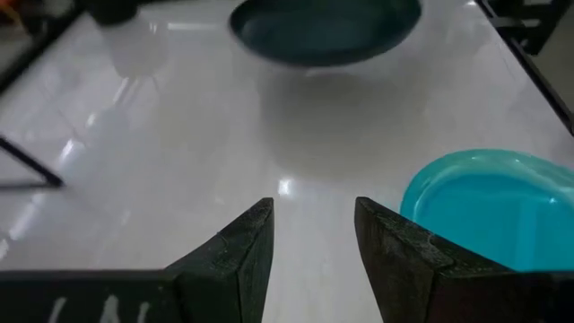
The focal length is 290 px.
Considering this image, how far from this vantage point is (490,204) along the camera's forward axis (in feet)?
0.79

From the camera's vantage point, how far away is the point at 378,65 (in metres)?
0.37

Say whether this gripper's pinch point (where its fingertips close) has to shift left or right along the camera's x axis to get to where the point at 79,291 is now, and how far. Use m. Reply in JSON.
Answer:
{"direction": "left", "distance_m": 0.036}

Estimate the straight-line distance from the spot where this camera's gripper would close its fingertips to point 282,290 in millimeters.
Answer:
137

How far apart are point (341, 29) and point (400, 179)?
175mm

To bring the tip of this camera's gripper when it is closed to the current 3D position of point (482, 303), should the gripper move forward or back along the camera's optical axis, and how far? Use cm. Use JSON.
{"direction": "back", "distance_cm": 6.3}

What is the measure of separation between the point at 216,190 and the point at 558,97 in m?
0.36

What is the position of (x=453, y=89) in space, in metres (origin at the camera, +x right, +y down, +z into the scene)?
(0.187, -0.086, 0.329)

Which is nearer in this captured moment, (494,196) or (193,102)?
(494,196)

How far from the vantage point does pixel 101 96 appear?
1.334ft

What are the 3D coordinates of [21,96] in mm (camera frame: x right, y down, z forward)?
(-401, -102, 431)

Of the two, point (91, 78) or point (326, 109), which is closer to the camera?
point (326, 109)

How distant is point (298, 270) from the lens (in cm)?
23.0

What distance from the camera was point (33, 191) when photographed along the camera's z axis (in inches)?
12.40

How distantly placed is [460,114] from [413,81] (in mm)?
70

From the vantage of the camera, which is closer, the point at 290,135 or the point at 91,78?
the point at 290,135

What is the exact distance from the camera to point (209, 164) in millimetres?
307

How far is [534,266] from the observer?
0.682ft

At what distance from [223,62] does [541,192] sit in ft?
1.29

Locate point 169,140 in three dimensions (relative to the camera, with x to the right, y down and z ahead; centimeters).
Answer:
(-14.0, -2.8, 33.7)

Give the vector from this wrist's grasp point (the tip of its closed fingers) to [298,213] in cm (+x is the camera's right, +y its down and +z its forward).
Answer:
(-0.2, 2.5, 15.0)

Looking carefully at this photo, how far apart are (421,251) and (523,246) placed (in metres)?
0.21

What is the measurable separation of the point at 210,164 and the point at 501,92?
0.33 m

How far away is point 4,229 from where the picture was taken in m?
0.29

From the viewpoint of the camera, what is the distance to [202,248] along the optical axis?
0.224 feet

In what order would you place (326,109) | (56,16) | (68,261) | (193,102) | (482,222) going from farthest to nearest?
(56,16) > (193,102) > (326,109) > (68,261) > (482,222)

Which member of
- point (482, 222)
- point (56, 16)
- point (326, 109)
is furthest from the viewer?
point (56, 16)
